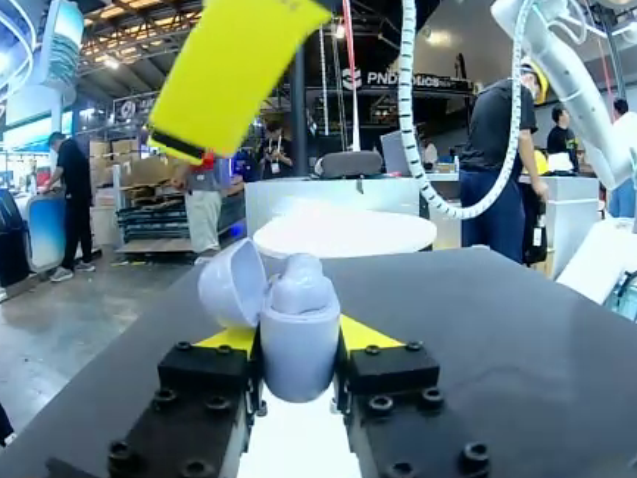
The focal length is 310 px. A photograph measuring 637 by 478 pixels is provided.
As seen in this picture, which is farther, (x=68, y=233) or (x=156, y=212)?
(x=156, y=212)

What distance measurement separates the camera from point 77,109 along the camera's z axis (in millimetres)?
4373

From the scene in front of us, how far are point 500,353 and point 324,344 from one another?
0.29 m

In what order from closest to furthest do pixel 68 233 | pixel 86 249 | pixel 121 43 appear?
1. pixel 68 233
2. pixel 86 249
3. pixel 121 43

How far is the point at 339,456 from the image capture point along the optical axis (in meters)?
0.17

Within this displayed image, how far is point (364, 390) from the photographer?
7.3cm

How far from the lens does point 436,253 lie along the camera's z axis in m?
0.66

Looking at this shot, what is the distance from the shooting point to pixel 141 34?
4.15 m

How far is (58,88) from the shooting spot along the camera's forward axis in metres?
2.03

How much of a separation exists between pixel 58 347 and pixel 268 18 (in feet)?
6.26

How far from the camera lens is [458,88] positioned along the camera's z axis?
4198 mm

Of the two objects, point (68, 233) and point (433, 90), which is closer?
point (68, 233)

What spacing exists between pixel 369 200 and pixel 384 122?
3.96 meters

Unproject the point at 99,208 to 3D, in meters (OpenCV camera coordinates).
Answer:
(-2.374, -0.269, 2.749)

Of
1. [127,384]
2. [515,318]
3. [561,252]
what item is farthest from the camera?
[561,252]

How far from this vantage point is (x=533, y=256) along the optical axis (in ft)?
5.21

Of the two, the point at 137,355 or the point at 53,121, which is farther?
the point at 53,121

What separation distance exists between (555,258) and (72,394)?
7.440ft

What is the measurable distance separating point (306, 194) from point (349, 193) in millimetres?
196

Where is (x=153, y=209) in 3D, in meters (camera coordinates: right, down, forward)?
(-1.610, -0.256, 2.724)

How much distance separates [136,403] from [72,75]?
3553 millimetres

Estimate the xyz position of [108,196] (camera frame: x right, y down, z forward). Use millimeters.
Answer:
(-2330, -412, 2848)

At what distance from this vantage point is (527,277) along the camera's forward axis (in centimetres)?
46.5
